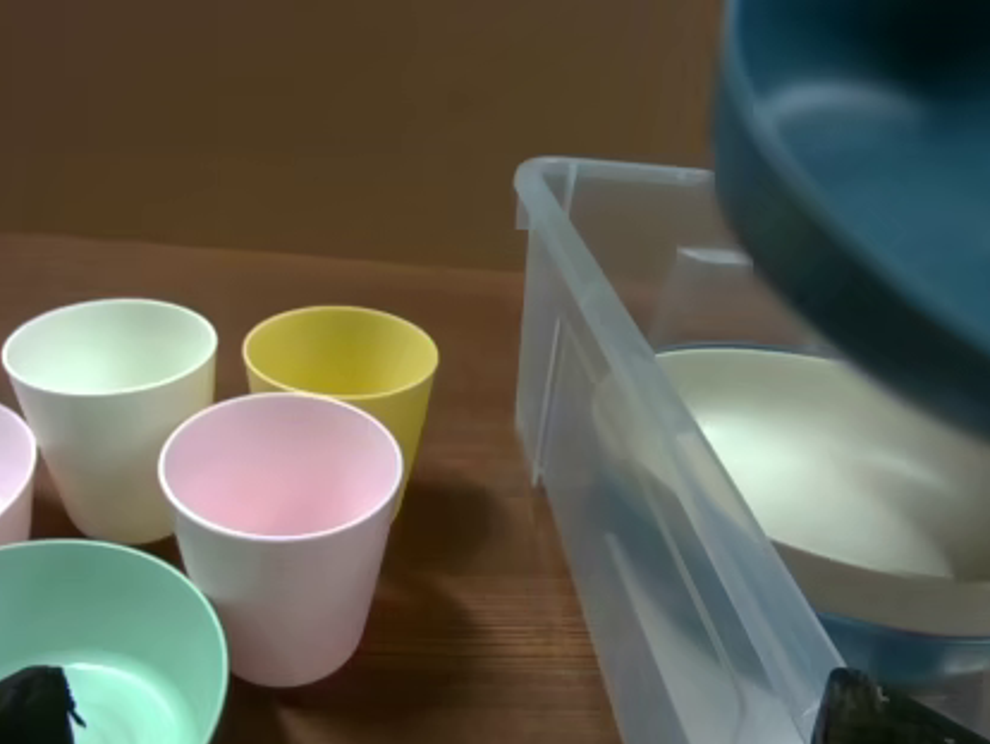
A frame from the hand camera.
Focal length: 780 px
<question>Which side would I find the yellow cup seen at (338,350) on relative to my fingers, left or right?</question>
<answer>Left, no doubt.</answer>
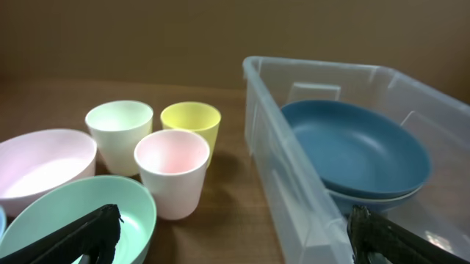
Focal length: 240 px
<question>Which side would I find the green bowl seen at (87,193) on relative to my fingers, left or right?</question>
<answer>Left, no doubt.</answer>
